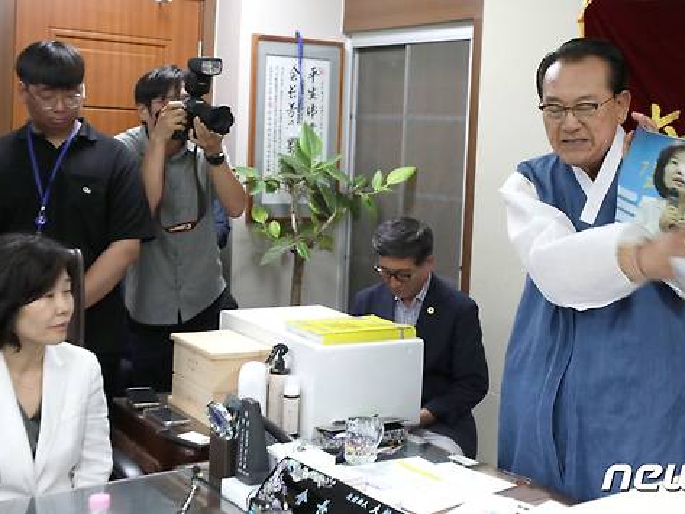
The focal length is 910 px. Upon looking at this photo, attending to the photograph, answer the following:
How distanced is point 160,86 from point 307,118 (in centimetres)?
146

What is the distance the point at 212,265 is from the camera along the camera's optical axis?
311 centimetres

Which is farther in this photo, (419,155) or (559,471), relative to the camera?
(419,155)

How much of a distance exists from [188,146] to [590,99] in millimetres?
1791

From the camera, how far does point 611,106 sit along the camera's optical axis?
1.54 meters

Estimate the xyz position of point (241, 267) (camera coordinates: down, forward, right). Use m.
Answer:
(0.05, 4.25, -0.47)

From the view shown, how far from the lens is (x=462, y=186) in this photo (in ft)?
12.4

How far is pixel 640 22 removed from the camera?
302cm

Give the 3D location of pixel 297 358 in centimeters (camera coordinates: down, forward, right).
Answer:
(22, 195, -10)

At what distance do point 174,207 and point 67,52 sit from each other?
2.27 ft

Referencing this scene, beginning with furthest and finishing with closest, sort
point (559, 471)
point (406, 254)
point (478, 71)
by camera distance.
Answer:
point (478, 71), point (406, 254), point (559, 471)

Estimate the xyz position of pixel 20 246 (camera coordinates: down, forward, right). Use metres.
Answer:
(-0.02, 1.87, -0.66)

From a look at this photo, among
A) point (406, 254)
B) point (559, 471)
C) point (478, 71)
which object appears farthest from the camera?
point (478, 71)

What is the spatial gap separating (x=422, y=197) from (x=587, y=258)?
8.53ft

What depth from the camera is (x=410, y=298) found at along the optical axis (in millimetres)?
2702

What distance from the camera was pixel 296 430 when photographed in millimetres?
1929

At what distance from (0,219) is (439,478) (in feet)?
5.27

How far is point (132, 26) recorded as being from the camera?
4.01m

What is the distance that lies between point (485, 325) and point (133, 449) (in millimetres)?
1824

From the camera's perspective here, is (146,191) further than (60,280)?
Yes

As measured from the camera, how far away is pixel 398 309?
2.74 metres

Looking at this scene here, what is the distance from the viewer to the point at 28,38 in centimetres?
376
